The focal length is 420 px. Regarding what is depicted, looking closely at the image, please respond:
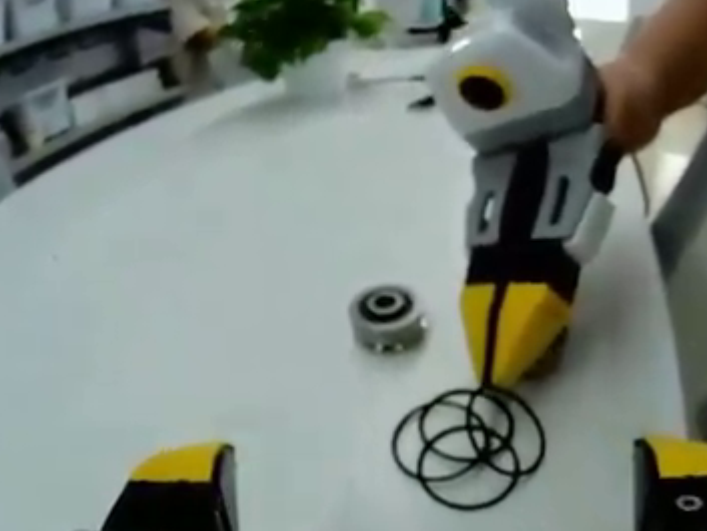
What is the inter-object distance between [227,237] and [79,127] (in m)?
2.241

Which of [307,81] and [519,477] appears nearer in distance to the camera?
[519,477]

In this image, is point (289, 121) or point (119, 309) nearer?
point (119, 309)

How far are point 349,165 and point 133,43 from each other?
264.0cm

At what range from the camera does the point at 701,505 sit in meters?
0.054

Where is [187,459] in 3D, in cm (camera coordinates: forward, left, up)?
(9.8, 4.6, -5.0)

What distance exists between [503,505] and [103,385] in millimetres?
242

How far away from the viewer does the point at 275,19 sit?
735 millimetres

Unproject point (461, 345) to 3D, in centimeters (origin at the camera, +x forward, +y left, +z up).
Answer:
(22.8, -5.9, -4.5)

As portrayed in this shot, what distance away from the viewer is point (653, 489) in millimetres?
68

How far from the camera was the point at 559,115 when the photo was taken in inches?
7.08

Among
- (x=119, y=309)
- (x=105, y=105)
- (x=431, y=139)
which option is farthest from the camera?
(x=105, y=105)

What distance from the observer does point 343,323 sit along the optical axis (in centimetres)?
25.9

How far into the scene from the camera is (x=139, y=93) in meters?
2.247

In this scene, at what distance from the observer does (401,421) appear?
7.52 inches

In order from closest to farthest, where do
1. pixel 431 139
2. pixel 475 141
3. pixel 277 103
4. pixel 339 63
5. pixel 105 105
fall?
pixel 475 141
pixel 431 139
pixel 339 63
pixel 277 103
pixel 105 105

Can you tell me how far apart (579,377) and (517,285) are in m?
0.067

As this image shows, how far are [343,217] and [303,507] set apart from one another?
0.866ft

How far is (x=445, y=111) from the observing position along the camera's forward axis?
20.9 cm

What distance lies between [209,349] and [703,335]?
12.73 inches

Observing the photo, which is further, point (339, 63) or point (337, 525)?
point (339, 63)

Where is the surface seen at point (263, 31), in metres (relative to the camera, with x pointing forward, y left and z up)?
(0.752, 0.199, 0.462)

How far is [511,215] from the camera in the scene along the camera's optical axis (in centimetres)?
20.2
